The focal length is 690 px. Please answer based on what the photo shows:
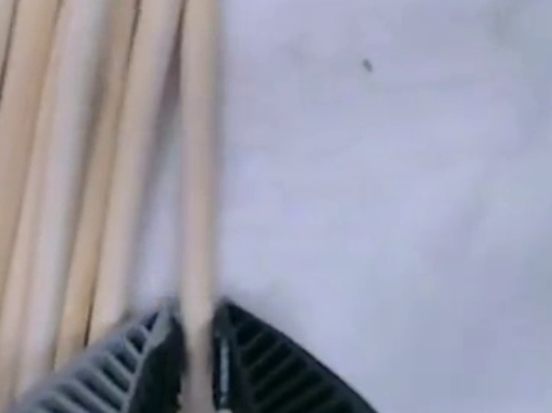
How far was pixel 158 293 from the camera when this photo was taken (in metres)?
0.119

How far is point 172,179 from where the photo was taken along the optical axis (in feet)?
0.362

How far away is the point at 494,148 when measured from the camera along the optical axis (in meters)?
0.111

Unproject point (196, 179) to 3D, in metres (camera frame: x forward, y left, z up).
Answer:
(0.109, 0.013, 0.004)

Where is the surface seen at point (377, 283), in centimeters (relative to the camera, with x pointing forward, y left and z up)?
(12.0, -1.8, -1.3)

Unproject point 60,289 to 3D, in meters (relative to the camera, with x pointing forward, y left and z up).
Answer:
(0.111, 0.036, -0.014)

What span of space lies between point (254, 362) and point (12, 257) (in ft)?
0.141

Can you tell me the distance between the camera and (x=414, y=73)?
0.105 m

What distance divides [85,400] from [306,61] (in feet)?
0.195

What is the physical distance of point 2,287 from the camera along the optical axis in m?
0.112

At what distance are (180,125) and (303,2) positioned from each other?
2.6 centimetres

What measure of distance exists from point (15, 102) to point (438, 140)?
0.214ft

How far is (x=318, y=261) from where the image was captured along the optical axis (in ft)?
0.387

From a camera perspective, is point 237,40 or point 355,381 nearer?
point 237,40

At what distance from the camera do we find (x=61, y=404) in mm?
96

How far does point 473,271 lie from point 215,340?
46mm

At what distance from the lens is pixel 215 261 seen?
0.377 ft

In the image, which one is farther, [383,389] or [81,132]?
[383,389]

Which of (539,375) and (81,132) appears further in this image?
(539,375)

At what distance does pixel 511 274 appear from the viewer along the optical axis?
12.1 centimetres

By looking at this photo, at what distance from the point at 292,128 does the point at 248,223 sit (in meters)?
0.018
